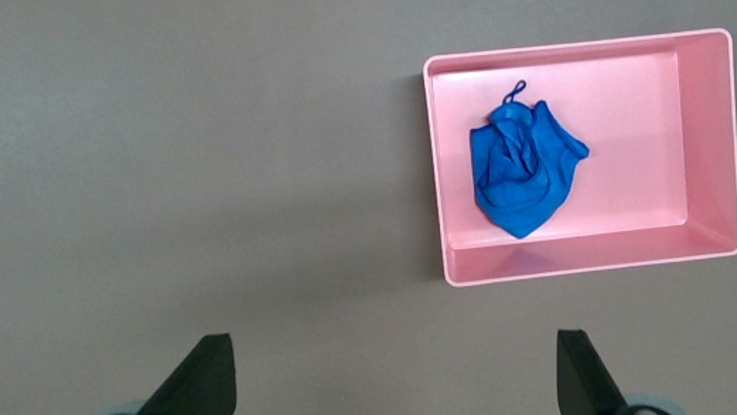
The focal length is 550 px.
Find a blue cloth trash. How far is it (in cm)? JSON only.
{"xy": [528, 157], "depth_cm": 62.9}
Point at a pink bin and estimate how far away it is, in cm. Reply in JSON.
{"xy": [652, 197], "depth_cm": 66.7}
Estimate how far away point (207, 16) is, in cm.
63.5
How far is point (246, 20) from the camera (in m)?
0.637
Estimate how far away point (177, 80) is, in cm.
64.1
